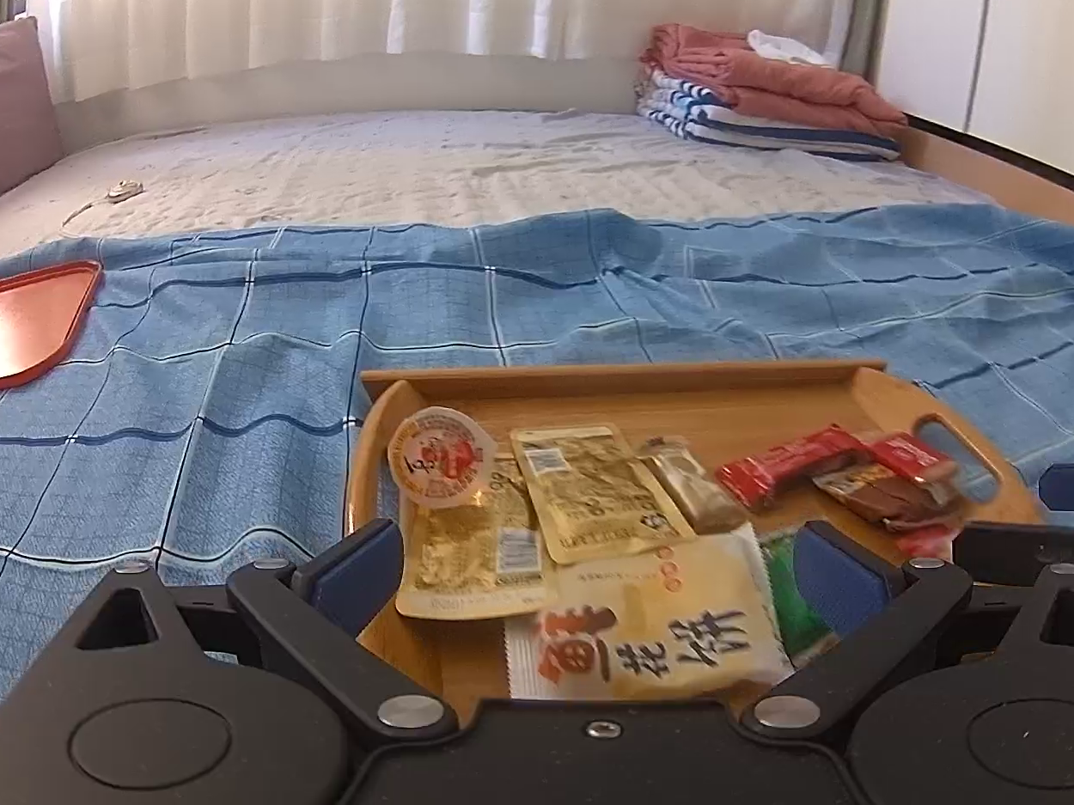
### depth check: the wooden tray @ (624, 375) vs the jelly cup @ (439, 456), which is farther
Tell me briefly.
The wooden tray, by depth.

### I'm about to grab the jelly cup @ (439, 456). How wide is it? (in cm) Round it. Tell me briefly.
Probably around 5 centimeters.

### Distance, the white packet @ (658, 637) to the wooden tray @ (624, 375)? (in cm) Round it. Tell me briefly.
Best guess: 21 centimeters.

